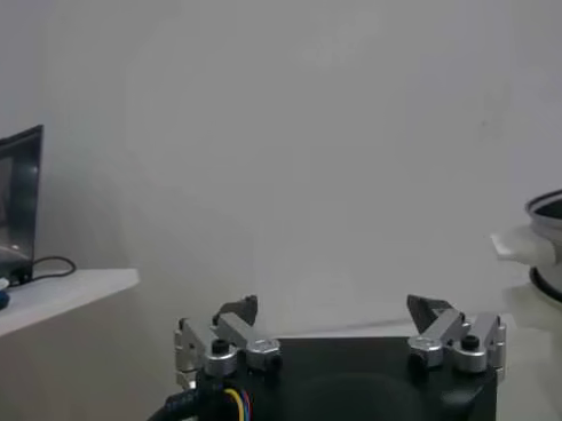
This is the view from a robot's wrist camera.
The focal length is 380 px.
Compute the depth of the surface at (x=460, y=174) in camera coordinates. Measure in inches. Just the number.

23.8

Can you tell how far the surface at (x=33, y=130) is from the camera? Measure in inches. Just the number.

28.0

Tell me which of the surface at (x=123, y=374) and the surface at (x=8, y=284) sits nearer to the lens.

surface at (x=8, y=284)

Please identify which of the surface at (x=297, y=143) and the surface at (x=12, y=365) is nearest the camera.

surface at (x=297, y=143)

